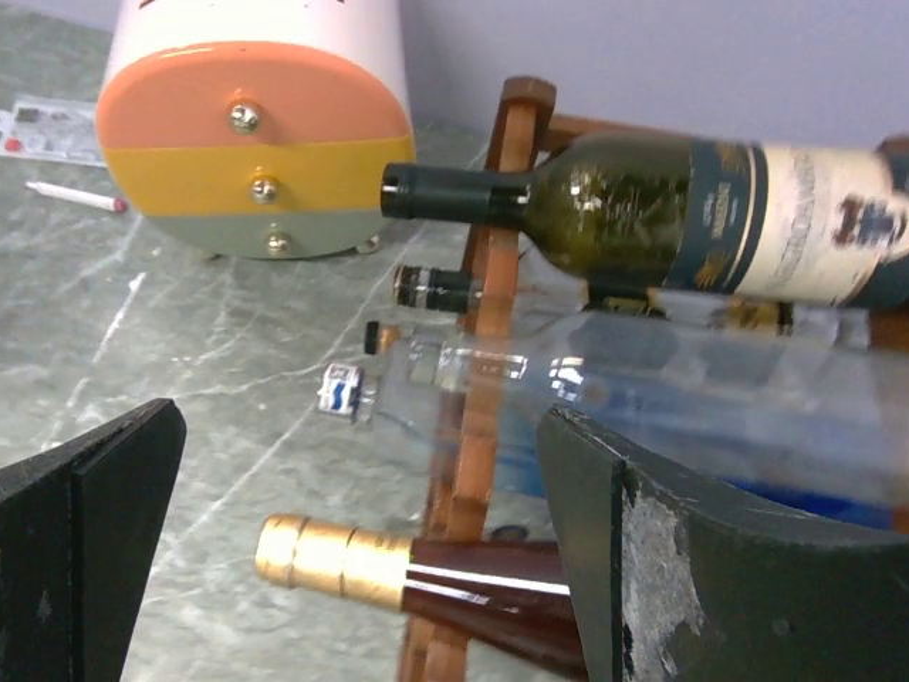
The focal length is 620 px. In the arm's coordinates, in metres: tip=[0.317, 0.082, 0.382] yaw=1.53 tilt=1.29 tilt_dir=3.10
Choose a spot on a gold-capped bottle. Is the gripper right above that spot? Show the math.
Gold-capped bottle: at (337, 557)
Going straight down, the gripper lands at: (374, 552)
Gap right in the image ≈ -0.011 m
Gap up in the image ≈ -0.023 m
Image right, in the arm's axes = (cos(yaw), sin(yaw)) = (cos(1.53), sin(1.53)) = (0.041, 0.999)
Image up, in the arm's axes = (-sin(yaw), cos(yaw)) = (-0.999, 0.041)
Move = gap right × image right + gap up × image up = -0.011 × (0.041, 0.999) + (-0.023) × (-0.999, 0.041) = (0.023, -0.012) m
Goal = tip + move = (0.317, 0.082) + (0.023, -0.012) = (0.340, 0.070) m
Distance to move = √(0.023² + (-0.012)²) = 0.026 m
Lined up (within 0.02 m)? 0.026 ≥ 0.02, so no
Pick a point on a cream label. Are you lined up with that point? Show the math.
Cream label: at (817, 225)
Going straight down, the gripper lands at: (374, 552)
Gap right in the image ≈ 0.192 m
Gap up in the image ≈ 0.107 m
Image right, in the arm's axes = (cos(yaw), sin(yaw)) = (cos(1.53), sin(1.53)) = (0.041, 0.999)
Image up, in the arm's axes = (-sin(yaw), cos(yaw)) = (-0.999, 0.041)
Move = gap right × image right + gap up × image up = 0.192 × (0.041, 0.999) + 0.107 × (-0.999, 0.041) = (-0.099, 0.196) m
Goal = tip + move = (0.317, 0.082) + (-0.099, 0.196) = (0.218, 0.278) m
Distance to move = √((-0.099)² + 0.196²) = 0.220 m
Lined up (within 0.02 m)? 0.220 ≥ 0.02, so no
